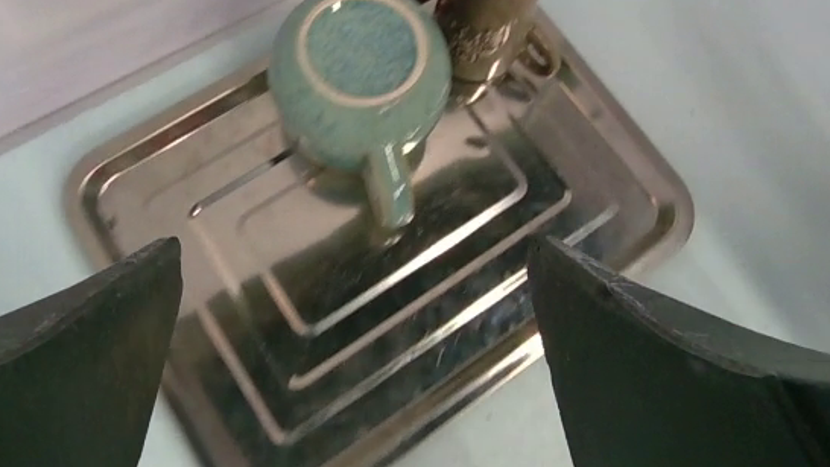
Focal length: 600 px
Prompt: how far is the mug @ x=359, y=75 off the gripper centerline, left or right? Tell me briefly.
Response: Approximately 0.001m to the right.

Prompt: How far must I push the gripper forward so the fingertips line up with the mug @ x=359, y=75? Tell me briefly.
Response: About 0.164m.

